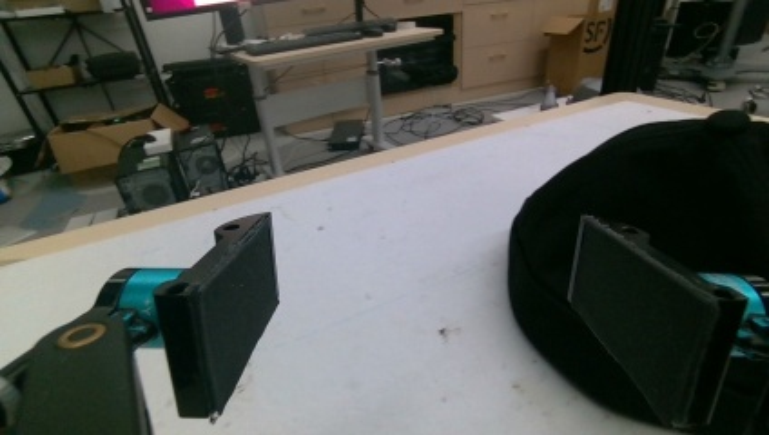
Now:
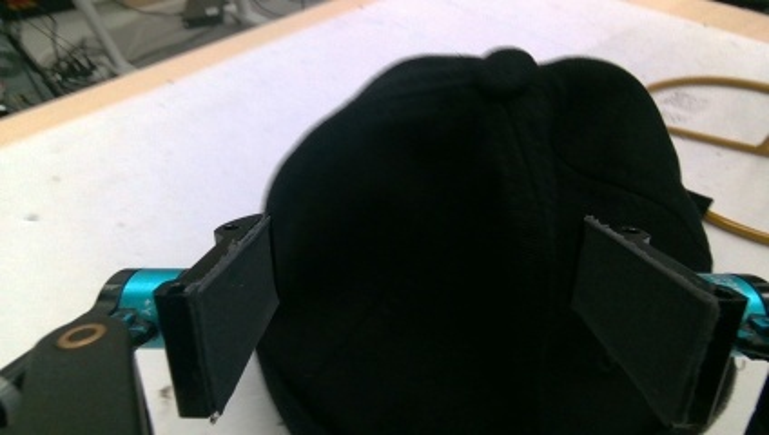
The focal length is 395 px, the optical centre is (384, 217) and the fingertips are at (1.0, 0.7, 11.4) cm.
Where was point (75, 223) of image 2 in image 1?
[350, 234]
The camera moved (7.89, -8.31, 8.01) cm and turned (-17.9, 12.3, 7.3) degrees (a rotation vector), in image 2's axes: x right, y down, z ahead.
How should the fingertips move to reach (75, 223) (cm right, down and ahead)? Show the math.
Match in image 1: (350, 234)
Lens distortion: small
Corrected for the turn = (350, 234) rotated by (17.9, -12.3, -7.3) degrees = (253, 116)
Shift in x = 253 − 75 = 178 px
Pixels from centre = 253 − 384 = -131 px
Depth = (focal length × move right − pixels from centre × move ahead) / shift = (395 × 7.89 − (-131) × 8.01) / 178 = (3116.55 − (-1049.31)) / 178 = 4165.86 / 178 = 23.4 cm
Right of the camera ≈ -18.6 cm
Down from the camera ≈ 0.4 cm
From the fingertips = (right, down, depth) − fingertips = (-18.6, 0.4, 23.4) − (1.0, 0.7, 11.4) = (-19.6, -0.3, 12.0) cm
Between the fingers? no
